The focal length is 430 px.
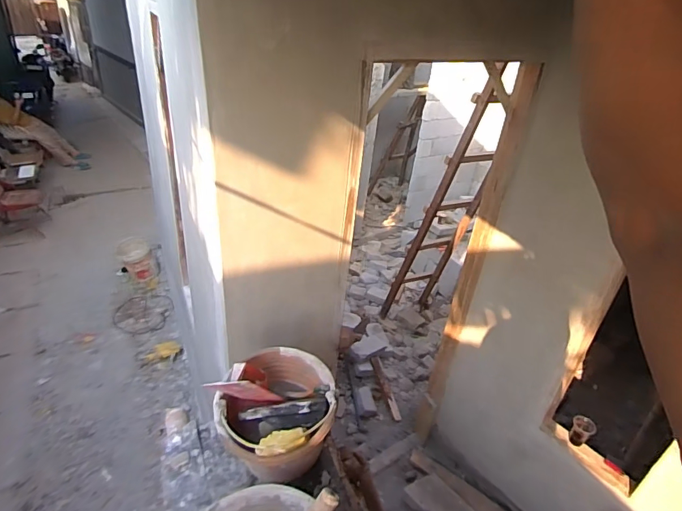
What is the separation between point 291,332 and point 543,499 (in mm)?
1568

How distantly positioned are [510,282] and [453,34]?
1.068 meters

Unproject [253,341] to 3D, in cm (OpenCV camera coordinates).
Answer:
(-25.4, 25.1, 126.1)

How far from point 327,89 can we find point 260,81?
0.182m

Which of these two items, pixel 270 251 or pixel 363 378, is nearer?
pixel 270 251

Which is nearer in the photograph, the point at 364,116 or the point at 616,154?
the point at 616,154

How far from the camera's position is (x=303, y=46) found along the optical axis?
0.993m

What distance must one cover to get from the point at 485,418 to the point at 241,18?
2.050m

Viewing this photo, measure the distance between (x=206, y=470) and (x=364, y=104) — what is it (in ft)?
3.193

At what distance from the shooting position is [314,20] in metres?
0.984

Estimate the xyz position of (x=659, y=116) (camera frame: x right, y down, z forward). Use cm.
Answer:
(17.1, -7.5, 23.2)

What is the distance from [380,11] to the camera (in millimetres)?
1069

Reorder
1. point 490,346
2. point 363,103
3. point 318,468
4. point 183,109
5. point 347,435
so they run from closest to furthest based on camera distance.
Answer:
point 318,468 → point 363,103 → point 183,109 → point 490,346 → point 347,435

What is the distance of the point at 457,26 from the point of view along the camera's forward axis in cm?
119.8

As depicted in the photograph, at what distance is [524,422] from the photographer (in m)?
2.009

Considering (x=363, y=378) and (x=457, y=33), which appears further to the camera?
(x=363, y=378)

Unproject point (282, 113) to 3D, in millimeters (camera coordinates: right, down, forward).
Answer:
(-140, -340, 1035)

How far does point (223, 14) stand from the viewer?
0.850 m

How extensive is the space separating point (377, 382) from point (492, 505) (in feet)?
3.152

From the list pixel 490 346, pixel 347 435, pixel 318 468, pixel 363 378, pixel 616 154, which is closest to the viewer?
pixel 616 154

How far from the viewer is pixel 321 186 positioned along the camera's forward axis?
118.6 centimetres

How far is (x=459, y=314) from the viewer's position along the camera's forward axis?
2.102 m

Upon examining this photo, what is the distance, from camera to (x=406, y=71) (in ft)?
4.089
